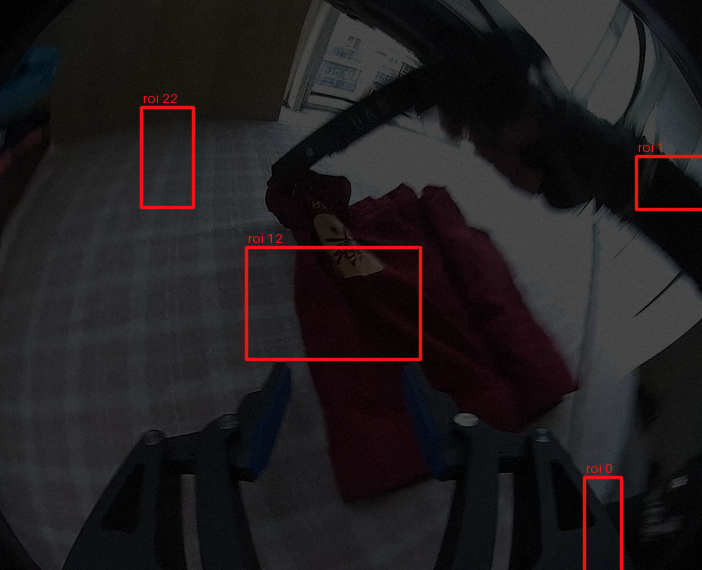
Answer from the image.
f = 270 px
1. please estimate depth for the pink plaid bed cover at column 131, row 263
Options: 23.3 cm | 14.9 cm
14.9 cm
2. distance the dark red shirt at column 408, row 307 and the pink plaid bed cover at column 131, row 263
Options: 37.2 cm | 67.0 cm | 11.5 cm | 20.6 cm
20.6 cm
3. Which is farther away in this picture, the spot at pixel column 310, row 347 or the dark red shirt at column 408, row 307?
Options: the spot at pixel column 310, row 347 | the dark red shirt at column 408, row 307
the dark red shirt at column 408, row 307
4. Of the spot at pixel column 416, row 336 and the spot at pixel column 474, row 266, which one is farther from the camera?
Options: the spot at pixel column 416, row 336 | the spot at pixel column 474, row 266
the spot at pixel column 474, row 266
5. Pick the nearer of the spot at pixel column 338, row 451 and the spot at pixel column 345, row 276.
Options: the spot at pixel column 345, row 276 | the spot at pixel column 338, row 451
the spot at pixel column 338, row 451
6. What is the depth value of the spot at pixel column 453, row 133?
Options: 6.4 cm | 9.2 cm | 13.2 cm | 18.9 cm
13.2 cm
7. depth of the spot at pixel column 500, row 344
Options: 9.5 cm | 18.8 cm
18.8 cm
